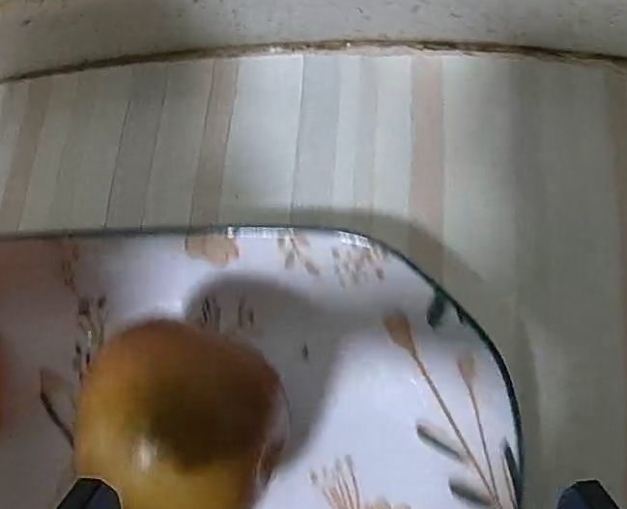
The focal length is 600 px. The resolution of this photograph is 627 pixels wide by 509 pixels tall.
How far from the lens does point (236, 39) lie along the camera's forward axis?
25.5 cm

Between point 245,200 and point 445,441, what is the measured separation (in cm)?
12.0

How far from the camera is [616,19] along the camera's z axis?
215mm

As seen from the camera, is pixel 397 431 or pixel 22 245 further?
pixel 22 245

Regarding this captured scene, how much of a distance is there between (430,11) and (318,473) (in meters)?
0.186

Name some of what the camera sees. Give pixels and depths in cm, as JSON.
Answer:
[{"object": "yellow-brown apple", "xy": [182, 424], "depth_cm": 14.5}, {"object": "plate", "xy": [397, 438], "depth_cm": 19.5}]

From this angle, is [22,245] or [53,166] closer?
[22,245]

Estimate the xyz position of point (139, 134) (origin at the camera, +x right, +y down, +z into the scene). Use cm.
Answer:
(-7.6, -5.4, 25.4)

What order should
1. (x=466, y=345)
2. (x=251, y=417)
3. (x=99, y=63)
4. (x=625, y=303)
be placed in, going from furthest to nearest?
(x=99, y=63), (x=625, y=303), (x=466, y=345), (x=251, y=417)

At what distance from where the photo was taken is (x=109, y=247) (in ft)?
0.692

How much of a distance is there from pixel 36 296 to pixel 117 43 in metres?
0.120

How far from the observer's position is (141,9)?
0.772 ft

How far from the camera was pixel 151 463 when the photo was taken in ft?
0.473

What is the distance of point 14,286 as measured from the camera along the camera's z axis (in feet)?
0.729

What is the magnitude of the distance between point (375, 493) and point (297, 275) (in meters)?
0.079

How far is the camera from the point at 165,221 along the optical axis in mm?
240

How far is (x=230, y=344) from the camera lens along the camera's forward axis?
6.44 inches

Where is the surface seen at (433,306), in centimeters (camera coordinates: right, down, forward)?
(3.8, 1.6, 18.9)
